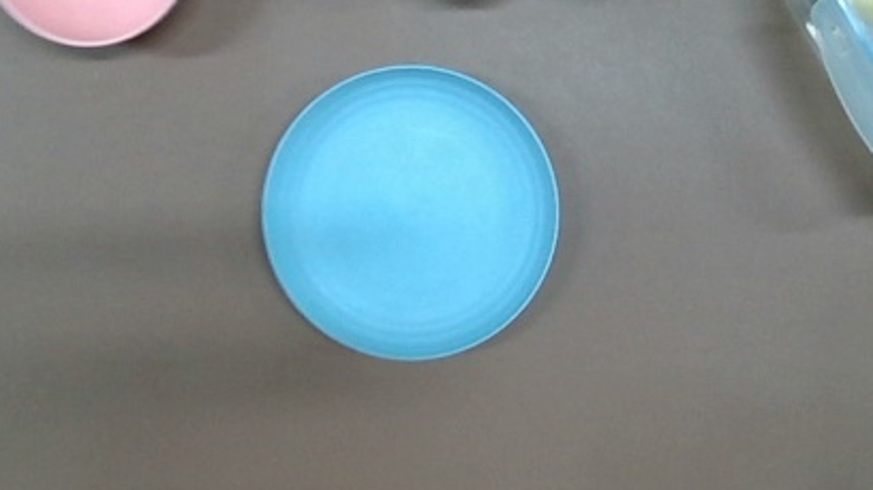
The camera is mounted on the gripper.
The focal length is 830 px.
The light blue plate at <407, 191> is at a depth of 22.6in.
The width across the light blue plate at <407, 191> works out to 8.0in.
